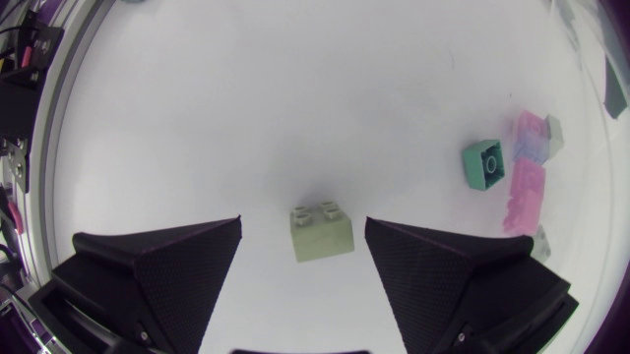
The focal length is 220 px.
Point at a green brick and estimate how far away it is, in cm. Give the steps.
Position in the image: (322, 236)
Opposite edges: (292, 236), (351, 224)
Span in pixels = √((351 - 292)² + (236 - 224)²) = 60 px
Real span ≈ 3.1 cm
Distance = focal length · real span / span in pixels = 220 · 3.1 / 60 = 11.4 cm
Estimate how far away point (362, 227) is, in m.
0.144
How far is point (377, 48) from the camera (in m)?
0.136
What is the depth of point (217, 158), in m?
0.132
